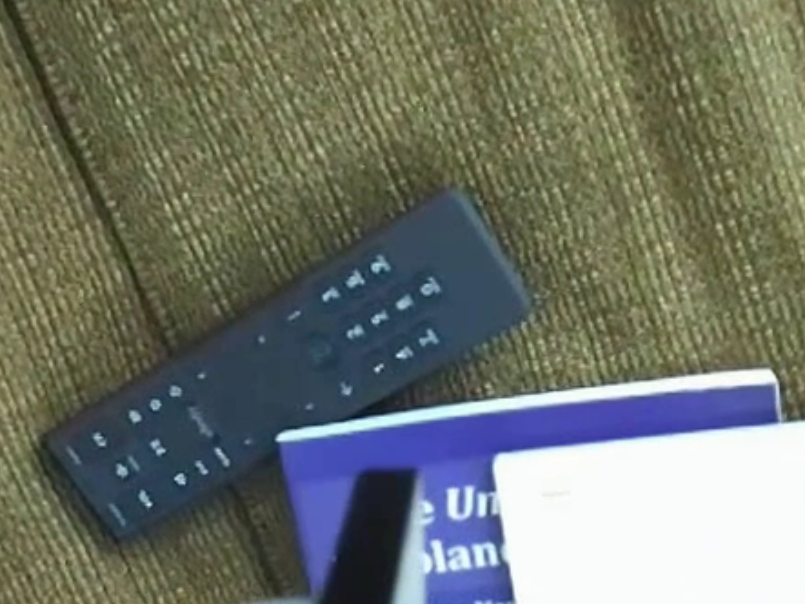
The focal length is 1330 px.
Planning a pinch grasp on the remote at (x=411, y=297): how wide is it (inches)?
Best guess: 1.6 in.
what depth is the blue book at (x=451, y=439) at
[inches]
Maybe 16.4 in.
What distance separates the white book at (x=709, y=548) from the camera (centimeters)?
Approximately 41.5 cm.
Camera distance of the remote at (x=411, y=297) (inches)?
It's about 15.8 in away.
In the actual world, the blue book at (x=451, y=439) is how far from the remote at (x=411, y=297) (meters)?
0.047 m
